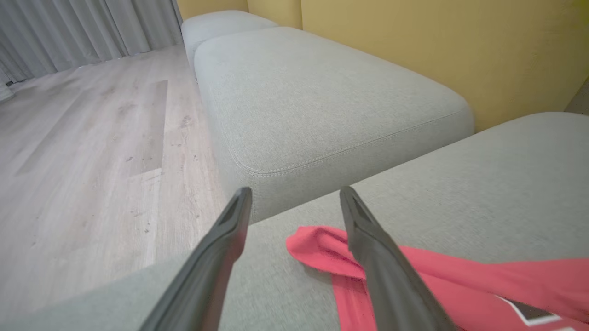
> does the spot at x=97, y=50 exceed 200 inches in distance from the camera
No.
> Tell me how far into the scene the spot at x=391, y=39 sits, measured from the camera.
Somewhere near 69.9 centimetres.
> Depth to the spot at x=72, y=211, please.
I'd say 81.4 centimetres.
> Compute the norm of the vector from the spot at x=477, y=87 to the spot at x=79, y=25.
About 365.1 centimetres apart.
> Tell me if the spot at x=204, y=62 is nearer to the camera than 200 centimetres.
Yes.
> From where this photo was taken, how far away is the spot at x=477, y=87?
I'd say 51.4 centimetres.
